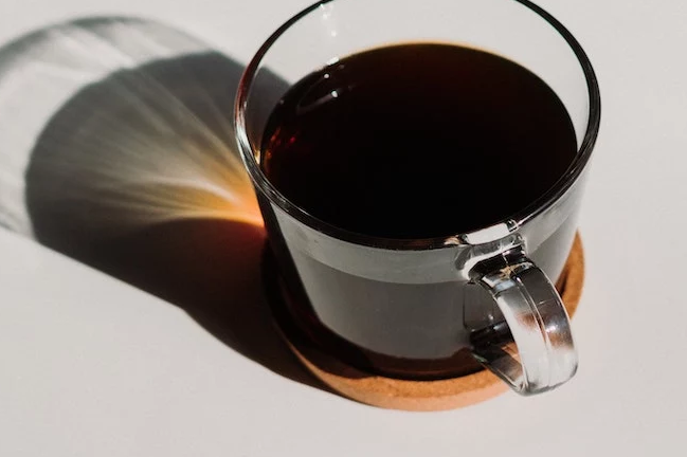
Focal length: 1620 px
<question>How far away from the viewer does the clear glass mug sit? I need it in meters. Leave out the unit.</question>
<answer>0.410</answer>
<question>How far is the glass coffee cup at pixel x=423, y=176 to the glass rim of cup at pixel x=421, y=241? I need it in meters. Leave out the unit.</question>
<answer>0.054</answer>
